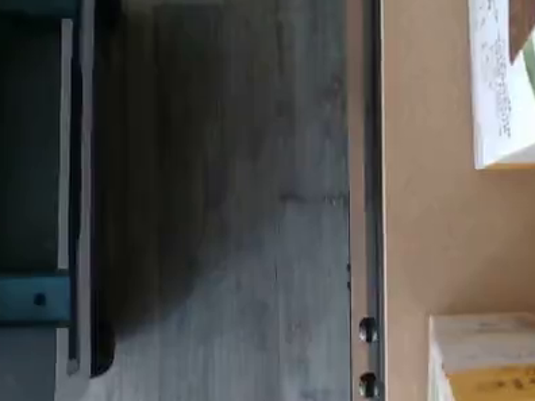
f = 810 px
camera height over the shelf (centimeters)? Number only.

26.0

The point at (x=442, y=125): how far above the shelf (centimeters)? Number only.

0.0

